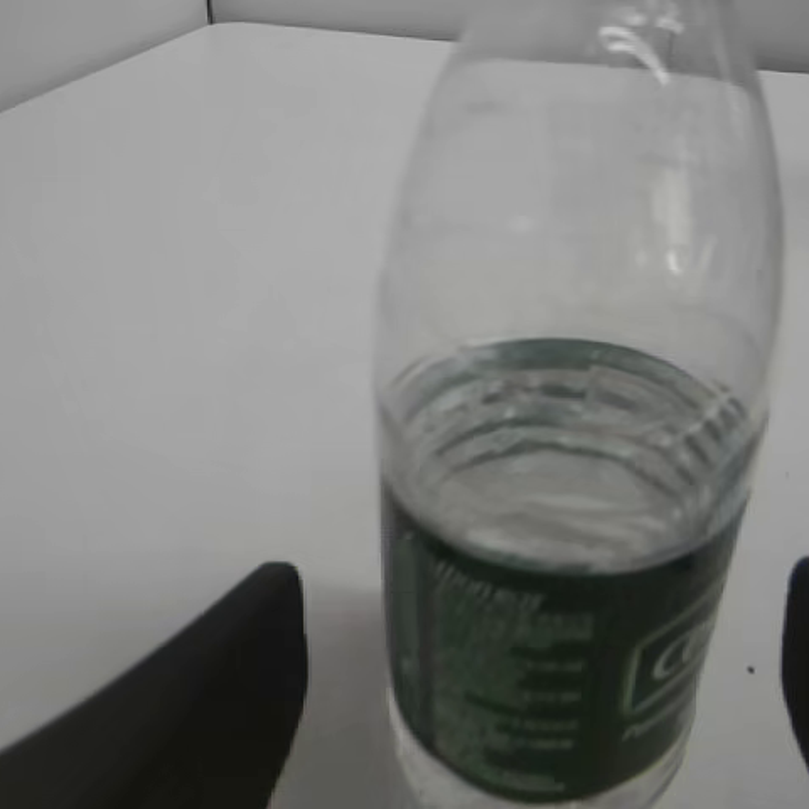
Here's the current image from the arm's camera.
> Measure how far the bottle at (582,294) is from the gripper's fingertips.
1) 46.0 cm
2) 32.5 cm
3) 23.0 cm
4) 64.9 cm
3)
